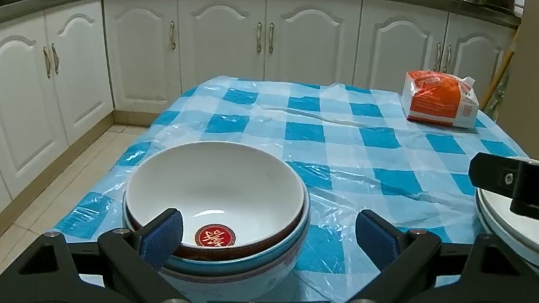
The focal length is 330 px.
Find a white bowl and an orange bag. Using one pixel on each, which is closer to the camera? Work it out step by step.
White bowl: pixel (236, 197), depth ≈ 23.0 cm
Orange bag: pixel (435, 97), depth ≈ 45.2 cm
Compare the depths: 23.0 < 45.2
Answer: white bowl
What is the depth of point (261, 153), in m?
0.227
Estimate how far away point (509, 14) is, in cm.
107.2
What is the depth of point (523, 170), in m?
0.084
